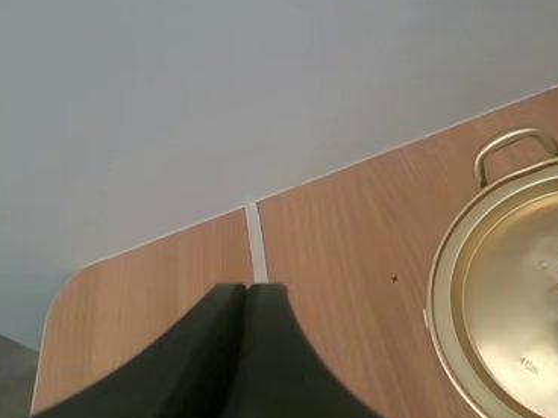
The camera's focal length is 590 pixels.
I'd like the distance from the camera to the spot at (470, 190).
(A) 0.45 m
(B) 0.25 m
A
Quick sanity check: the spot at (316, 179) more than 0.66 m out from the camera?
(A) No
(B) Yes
A
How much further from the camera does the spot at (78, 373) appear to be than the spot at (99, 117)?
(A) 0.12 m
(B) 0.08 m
B
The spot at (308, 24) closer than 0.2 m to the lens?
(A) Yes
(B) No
B
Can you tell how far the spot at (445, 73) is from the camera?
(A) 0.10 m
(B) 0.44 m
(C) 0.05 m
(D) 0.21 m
B
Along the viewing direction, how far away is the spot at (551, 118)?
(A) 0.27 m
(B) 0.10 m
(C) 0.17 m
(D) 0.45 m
D
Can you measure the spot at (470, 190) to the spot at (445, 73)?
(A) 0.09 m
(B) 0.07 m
A
